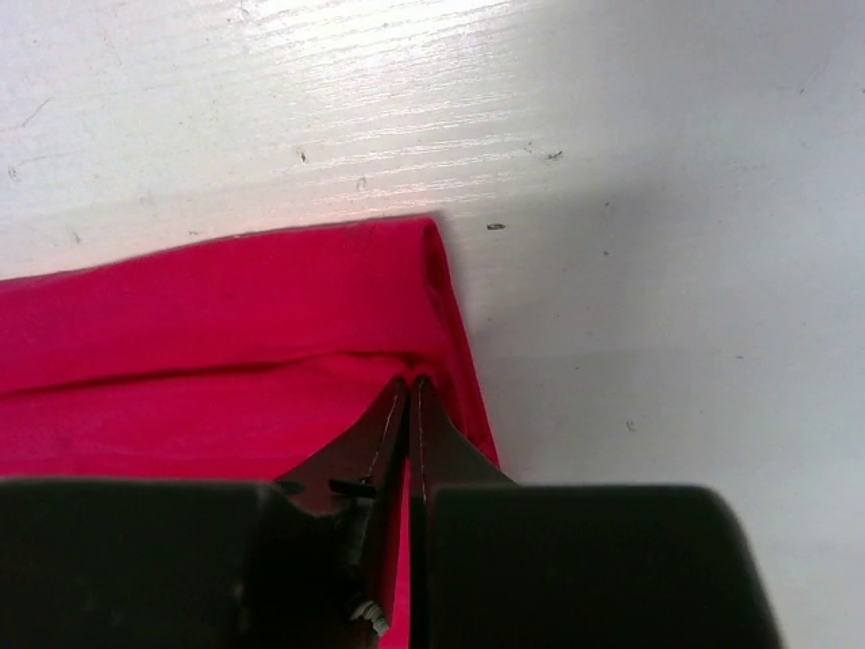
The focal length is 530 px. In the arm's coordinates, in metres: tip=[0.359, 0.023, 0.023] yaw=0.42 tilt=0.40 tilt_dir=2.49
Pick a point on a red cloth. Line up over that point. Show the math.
Red cloth: pixel (214, 358)
Where the gripper would land: (417, 374)
Offset right in the image ≈ -0.066 m
Offset up in the image ≈ -0.002 m
Image right, in the arm's axes = (cos(yaw), sin(yaw)) = (cos(0.42), sin(0.42)) = (0.913, 0.408)
Image up, in the arm's axes = (-sin(yaw), cos(yaw)) = (-0.408, 0.913)
Move = offset right · image right + offset up · image up = -0.066 · (0.913, 0.408) + (-0.002) · (-0.408, 0.913) = (-0.059, -0.029) m
New position = tip + move = (0.359, 0.023) + (-0.059, -0.029) = (0.300, -0.006) m
Length of the move = √((-0.059)² + (-0.029)²) = 0.066 m
Lined up already (within 0.02 m)? 0.066 ≥ 0.02, so no
